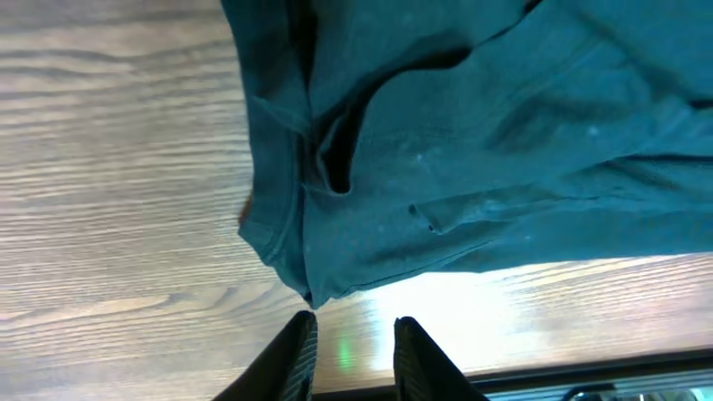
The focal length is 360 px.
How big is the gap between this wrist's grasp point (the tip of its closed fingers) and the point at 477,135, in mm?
93

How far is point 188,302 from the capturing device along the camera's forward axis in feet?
0.798

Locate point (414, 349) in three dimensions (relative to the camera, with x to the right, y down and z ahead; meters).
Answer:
(0.011, 0.029, 0.072)

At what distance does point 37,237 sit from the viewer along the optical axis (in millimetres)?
191

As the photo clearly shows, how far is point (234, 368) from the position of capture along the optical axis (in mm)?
323

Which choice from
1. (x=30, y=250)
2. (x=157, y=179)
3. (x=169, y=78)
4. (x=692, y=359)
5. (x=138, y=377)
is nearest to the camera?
(x=169, y=78)

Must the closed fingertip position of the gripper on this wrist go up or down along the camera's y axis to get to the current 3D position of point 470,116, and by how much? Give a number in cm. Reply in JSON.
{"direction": "up", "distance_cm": 6.7}

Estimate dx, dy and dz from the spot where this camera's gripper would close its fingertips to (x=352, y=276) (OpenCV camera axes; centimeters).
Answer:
(-0.2, 1.1, 11.8)

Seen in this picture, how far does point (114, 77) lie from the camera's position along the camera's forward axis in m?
0.136

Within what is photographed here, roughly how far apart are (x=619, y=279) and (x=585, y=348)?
0.403ft

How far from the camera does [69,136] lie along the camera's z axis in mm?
151

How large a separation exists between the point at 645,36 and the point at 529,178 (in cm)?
6.7

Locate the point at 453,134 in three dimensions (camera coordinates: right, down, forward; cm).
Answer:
(3.9, -2.7, 14.5)

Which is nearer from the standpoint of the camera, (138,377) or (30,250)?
(30,250)

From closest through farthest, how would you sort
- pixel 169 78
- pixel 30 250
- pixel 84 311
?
pixel 169 78 → pixel 30 250 → pixel 84 311

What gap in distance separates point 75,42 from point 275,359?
0.134m

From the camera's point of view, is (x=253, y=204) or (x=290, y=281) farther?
(x=290, y=281)

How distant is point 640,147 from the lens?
0.158 m

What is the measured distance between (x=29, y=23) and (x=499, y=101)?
16.9 centimetres

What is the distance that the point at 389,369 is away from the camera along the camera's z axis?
0.349 metres

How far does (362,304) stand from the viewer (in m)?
0.263

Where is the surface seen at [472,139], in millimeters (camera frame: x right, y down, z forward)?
(47, -25, 147)

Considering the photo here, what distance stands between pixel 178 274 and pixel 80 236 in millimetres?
55

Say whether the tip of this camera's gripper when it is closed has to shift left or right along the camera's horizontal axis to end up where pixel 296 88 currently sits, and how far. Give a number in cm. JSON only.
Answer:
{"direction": "left", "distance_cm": 2.1}

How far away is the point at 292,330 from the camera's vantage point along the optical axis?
0.080 meters

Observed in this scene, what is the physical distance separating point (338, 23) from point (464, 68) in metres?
0.048

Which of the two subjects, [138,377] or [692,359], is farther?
[692,359]
